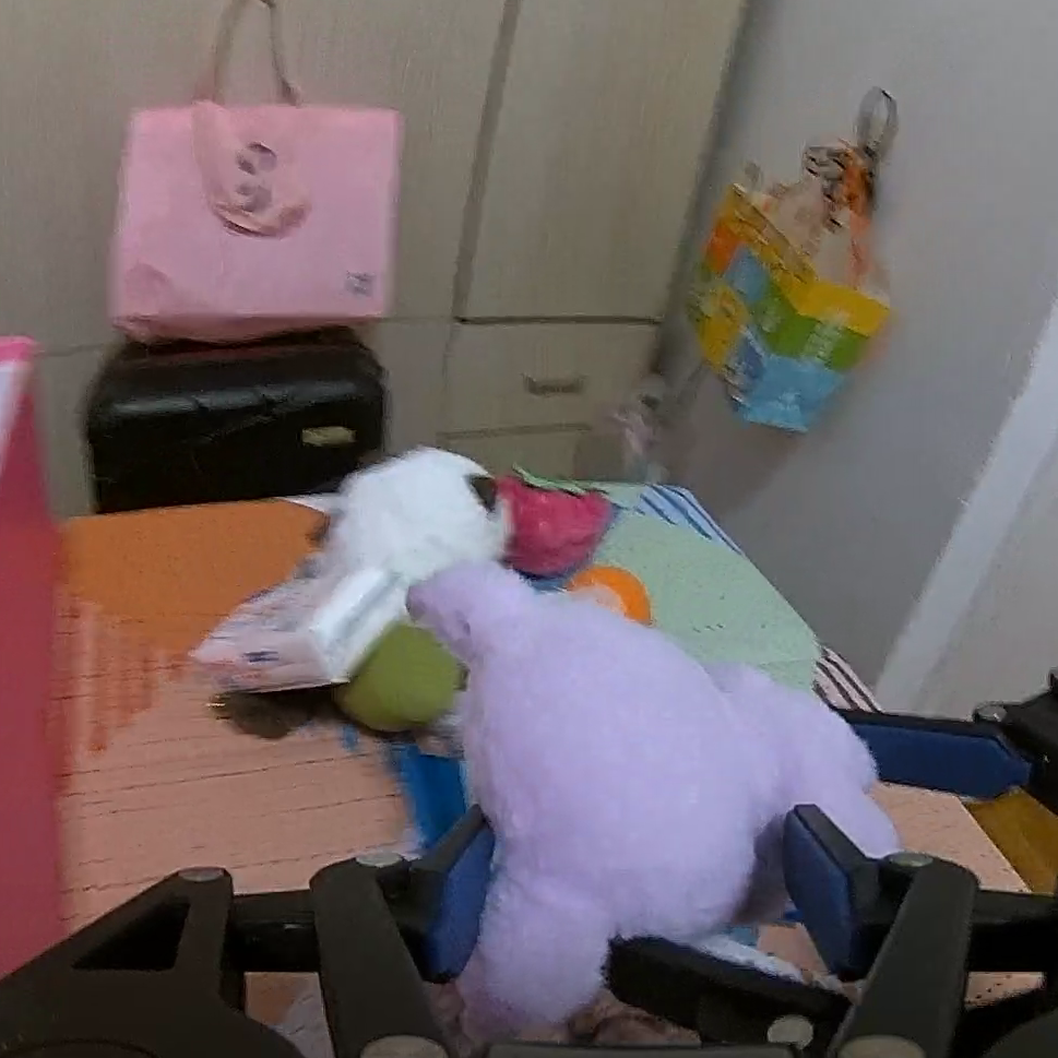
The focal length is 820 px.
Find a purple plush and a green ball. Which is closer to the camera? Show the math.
Purple plush: pixel (637, 777), depth ≈ 14.3 cm
Green ball: pixel (406, 684), depth ≈ 27.7 cm
Comparison: 14.3 < 27.7
Closer to the camera: purple plush
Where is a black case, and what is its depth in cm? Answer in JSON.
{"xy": [188, 423], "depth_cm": 74.5}
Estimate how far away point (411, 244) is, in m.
0.958
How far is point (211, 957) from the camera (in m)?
0.072
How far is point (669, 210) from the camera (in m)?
1.115
